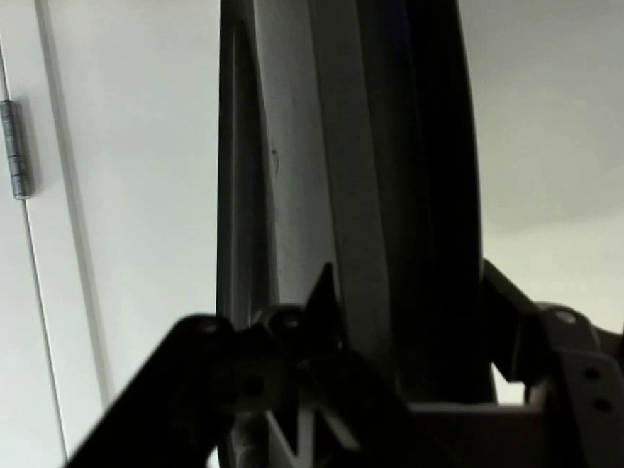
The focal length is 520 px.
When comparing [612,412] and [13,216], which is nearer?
[612,412]

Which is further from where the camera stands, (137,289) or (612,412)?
(137,289)

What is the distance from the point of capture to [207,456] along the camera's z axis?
0.099 metres

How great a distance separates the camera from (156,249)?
26.87 inches

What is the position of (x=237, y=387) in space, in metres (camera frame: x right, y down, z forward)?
(-0.016, 0.033, 0.112)

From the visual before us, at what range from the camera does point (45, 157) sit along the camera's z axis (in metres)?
0.666

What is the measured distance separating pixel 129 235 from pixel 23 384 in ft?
0.751

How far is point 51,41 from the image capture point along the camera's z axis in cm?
67.4

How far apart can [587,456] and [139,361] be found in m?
0.675

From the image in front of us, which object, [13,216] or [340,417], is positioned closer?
[340,417]

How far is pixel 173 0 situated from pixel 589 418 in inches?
28.80

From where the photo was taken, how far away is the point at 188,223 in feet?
2.257

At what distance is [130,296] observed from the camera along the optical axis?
67.8 cm

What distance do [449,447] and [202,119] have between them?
25.84 inches

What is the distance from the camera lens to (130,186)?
679 mm

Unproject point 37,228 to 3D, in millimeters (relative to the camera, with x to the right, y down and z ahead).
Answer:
(-350, -7, 662)

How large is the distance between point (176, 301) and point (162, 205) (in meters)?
0.128

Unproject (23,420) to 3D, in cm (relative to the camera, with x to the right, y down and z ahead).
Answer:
(-36.7, 23.7, 65.8)

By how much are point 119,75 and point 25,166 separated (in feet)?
0.548

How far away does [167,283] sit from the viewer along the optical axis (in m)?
0.685

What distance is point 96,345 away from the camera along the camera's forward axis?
2.205 feet
